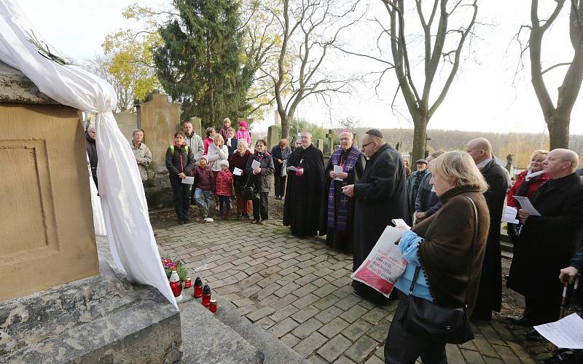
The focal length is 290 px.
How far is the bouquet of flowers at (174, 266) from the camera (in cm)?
341.4
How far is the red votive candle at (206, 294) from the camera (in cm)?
310.4
